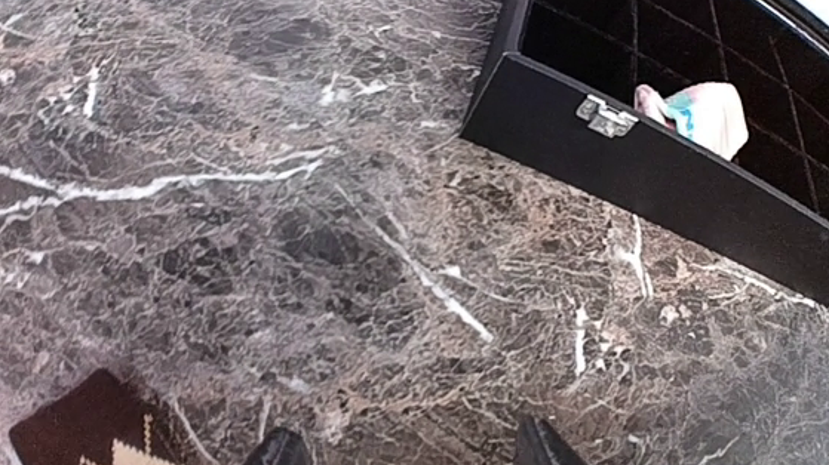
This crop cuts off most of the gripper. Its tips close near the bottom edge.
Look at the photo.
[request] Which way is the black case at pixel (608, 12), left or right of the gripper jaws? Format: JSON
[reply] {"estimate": "right"}
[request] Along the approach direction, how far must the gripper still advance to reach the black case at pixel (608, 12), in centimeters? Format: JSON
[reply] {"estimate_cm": 32.1}
